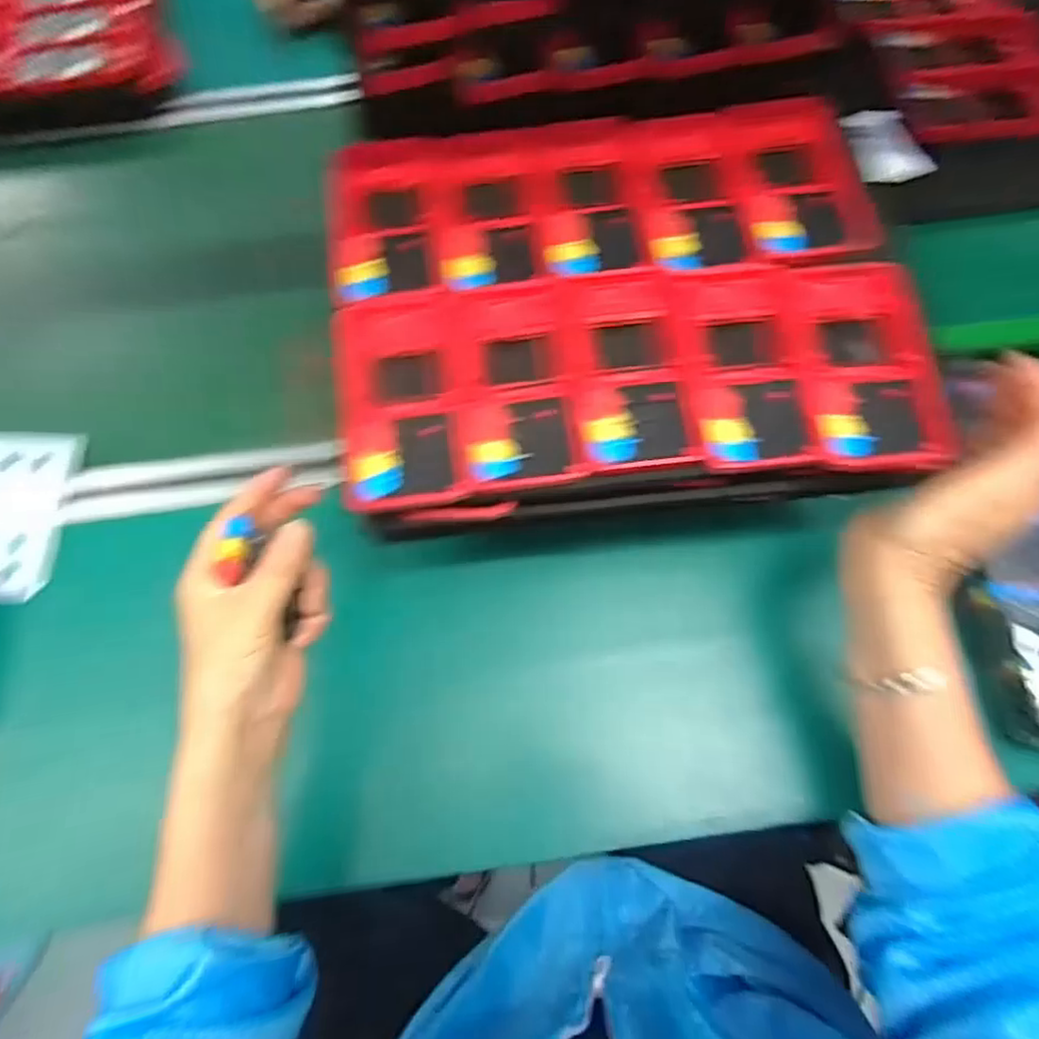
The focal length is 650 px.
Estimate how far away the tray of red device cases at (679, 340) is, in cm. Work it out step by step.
Edges: (333, 359), (919, 298)
Actual size ~ 35.5 cm
Apparent size = sqrt((919 - 333)**2 + (359 - 298)**2) = 589 px
Distance = focal length * actual size / apparent size = 650 * 35.5 / 589 = 39.2 cm
